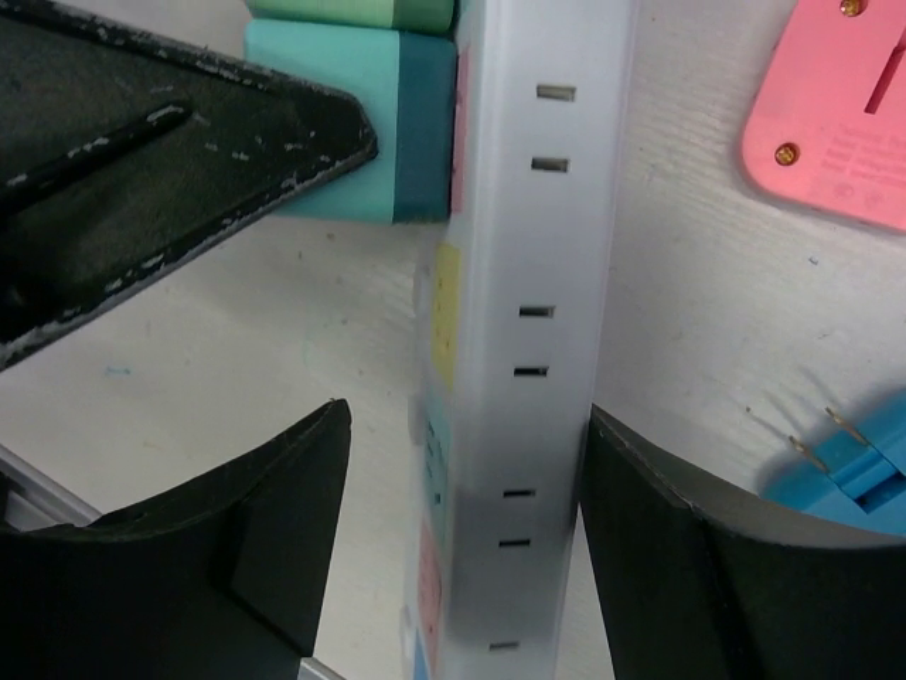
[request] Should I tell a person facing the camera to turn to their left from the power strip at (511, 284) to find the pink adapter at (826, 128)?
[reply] yes
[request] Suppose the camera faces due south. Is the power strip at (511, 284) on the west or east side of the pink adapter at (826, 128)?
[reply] east
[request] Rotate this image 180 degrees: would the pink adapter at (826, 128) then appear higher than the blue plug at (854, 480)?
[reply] no
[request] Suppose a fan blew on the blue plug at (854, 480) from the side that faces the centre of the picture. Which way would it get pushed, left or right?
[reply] right
